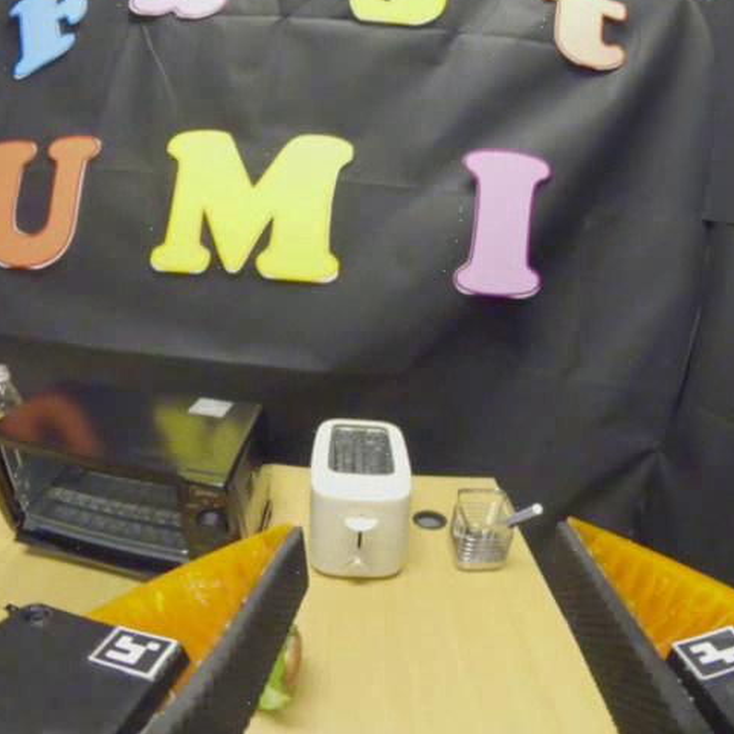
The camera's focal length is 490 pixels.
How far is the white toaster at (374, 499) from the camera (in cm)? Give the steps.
Real size ≈ 11.2 cm
Endpoints: (312, 496), (410, 501)
Size in pixels = √((410 − 312)² + (501 − 496)²) = 98 px
Depth = focal length × real size ÷ size in pixels = 490 × 11.2 ÷ 98 = 56.0 cm
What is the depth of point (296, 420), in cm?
87.7
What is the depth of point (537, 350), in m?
0.898
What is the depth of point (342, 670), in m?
0.400
